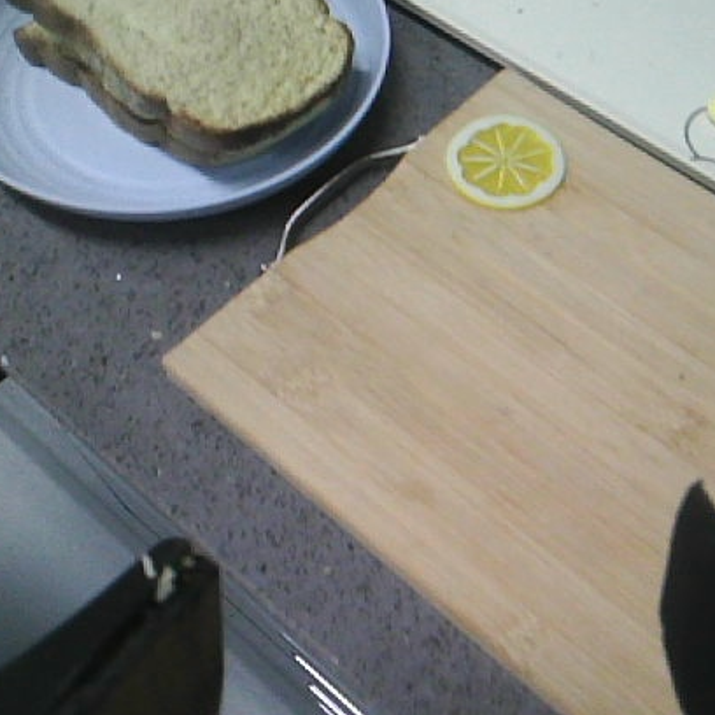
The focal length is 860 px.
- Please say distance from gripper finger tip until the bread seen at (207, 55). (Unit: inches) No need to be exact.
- 14 in
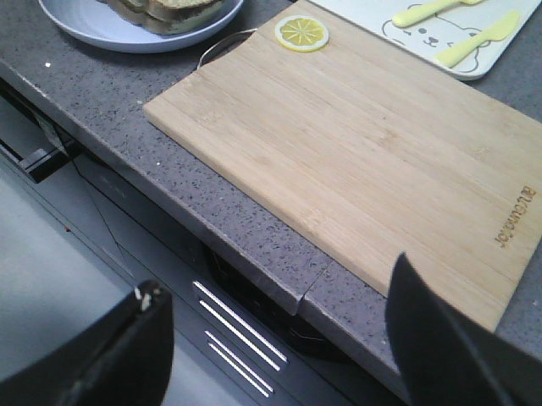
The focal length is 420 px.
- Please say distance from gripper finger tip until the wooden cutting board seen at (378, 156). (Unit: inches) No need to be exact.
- 11 in
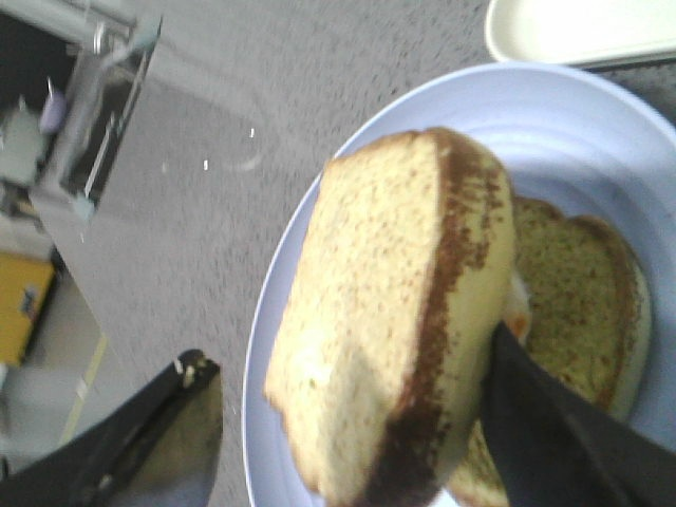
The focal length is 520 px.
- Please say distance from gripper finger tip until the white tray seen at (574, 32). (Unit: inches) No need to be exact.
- 7 in
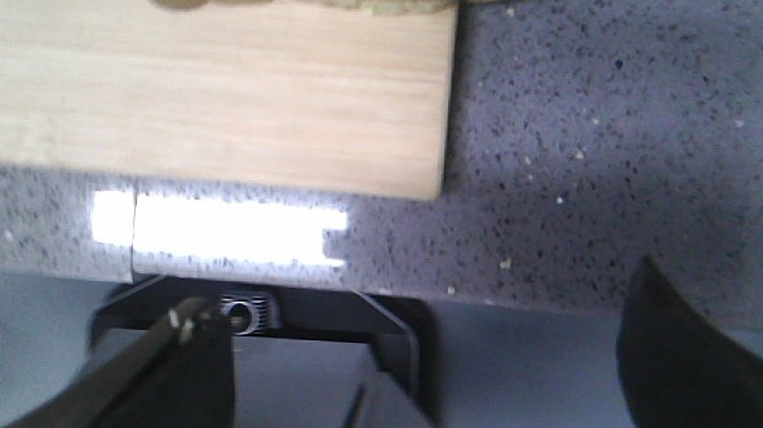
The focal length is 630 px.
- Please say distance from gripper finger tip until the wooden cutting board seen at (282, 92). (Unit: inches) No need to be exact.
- 5 in
